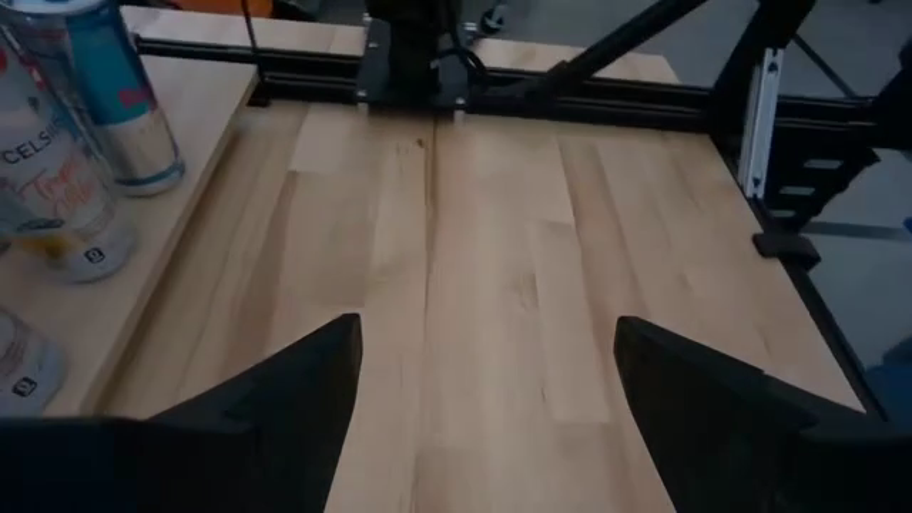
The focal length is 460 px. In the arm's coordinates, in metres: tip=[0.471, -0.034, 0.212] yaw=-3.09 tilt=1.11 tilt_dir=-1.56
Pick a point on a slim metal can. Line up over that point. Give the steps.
Slim metal can: pixel (33, 362)
Going straight down, the gripper lands: below the image
Error right in the image ≈ -0.219 m
Error up in the image ≈ 0.062 m
Image right, in the arm's axes = (cos(yaw), sin(yaw)) = (cos(-3.09), sin(-3.09)) = (-0.999, -0.052)
Image up, in the arm's axes = (-sin(yaw), cos(yaw)) = (0.052, -0.999)
Move = error right × image right + error up × image up = -0.219 × (-0.999, -0.052) + 0.062 × (0.052, -0.999) = (0.222, -0.051) m
Target = tip + move = (0.471, -0.034) + (0.222, -0.051) = (0.693, -0.085) m
Distance to move = √(0.222² + (-0.051)²) = 0.228 m
Lined up to begin with (within 0.02 m)? 0.228 ≥ 0.02, so no
